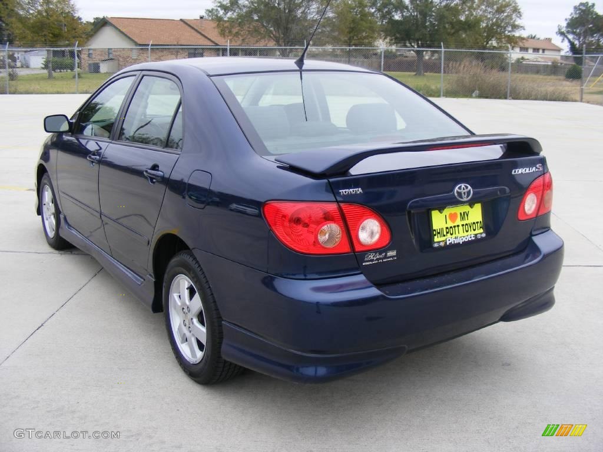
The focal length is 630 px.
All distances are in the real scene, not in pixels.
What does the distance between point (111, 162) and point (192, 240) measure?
1.20 m

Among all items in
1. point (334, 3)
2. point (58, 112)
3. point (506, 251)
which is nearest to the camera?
point (506, 251)

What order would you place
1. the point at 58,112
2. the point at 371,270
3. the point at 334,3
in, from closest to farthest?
1. the point at 371,270
2. the point at 58,112
3. the point at 334,3

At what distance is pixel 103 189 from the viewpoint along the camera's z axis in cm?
409

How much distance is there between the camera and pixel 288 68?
3754 millimetres

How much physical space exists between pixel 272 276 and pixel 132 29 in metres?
67.7

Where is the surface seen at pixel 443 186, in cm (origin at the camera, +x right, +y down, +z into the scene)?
(62, -17, 277)

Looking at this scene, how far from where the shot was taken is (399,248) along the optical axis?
2.69 m

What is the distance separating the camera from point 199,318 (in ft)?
10.6

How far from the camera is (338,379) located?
104 inches

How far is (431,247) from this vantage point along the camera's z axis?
279 cm

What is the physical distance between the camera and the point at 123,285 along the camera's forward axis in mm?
3990

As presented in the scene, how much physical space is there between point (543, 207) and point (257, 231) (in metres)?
1.57

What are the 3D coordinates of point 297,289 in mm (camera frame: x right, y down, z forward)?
(-15, 255, 2527)

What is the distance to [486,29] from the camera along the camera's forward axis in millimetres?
68312

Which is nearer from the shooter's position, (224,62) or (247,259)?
(247,259)

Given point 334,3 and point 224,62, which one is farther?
point 334,3

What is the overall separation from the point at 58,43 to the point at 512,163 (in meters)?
51.2

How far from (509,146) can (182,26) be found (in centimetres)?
7109

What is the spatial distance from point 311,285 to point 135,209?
152 centimetres

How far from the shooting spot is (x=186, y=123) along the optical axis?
3289mm

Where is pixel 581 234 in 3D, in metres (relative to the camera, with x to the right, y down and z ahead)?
(2.67, 0.08, 6.04)

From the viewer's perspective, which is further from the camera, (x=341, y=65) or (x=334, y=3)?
(x=334, y=3)
